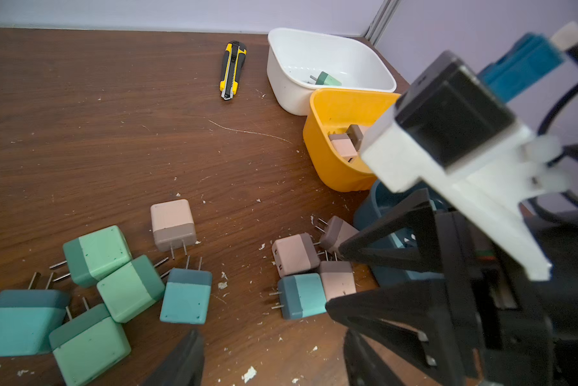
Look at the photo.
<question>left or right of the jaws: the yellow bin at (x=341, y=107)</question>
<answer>right</answer>
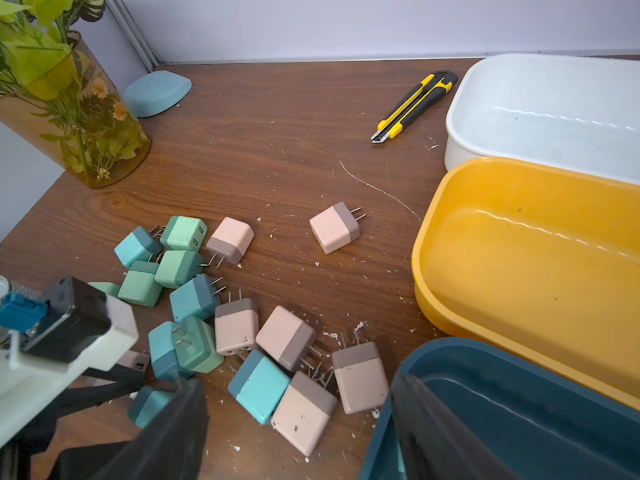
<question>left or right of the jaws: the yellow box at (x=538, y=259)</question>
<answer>right</answer>
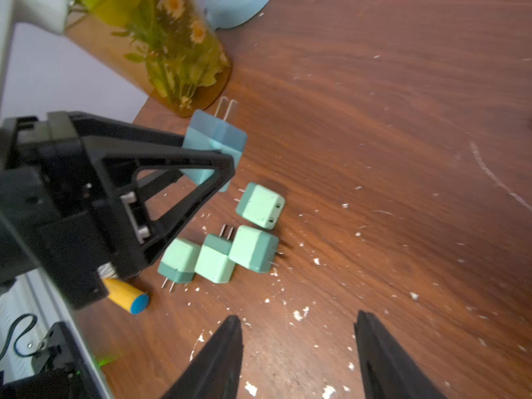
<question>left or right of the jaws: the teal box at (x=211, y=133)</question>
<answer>left</answer>
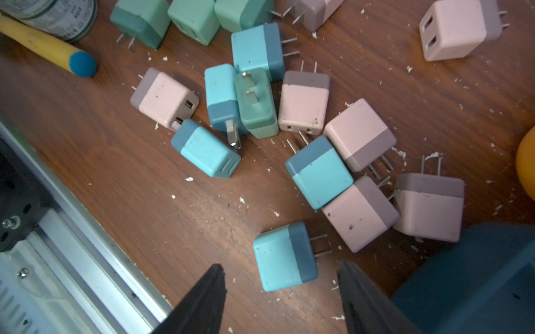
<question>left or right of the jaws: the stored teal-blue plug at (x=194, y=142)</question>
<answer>left</answer>
